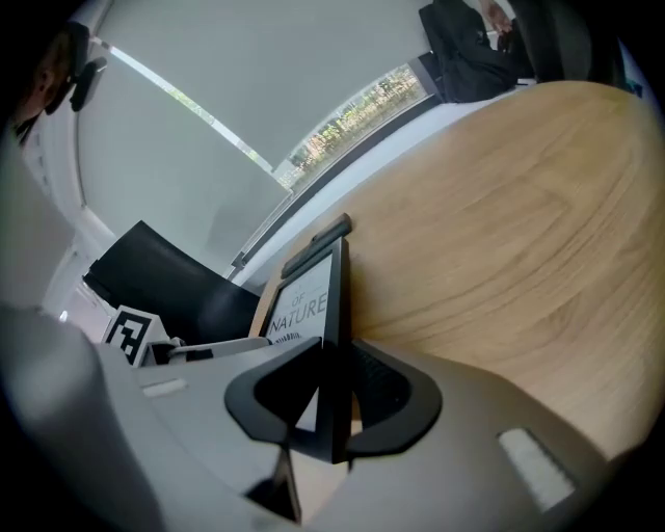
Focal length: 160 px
- distance from the surface at (457, 296) to the surface at (206, 205): 113.0cm
- the surface at (242, 232) vs the surface at (351, 147) farther: the surface at (242, 232)
- d(the surface at (480, 255), the surface at (242, 232)): 109.0cm
- the surface at (480, 255) z distance from camera: 8.7cm
- closest between the surface at (404, 132) and the surface at (282, 206): the surface at (404, 132)
- distance the surface at (404, 132) to the surface at (282, 206): 67.8cm
- the surface at (457, 296) camera distance: 8.7cm
- camera-to-surface at (206, 205) distance: 74.8cm
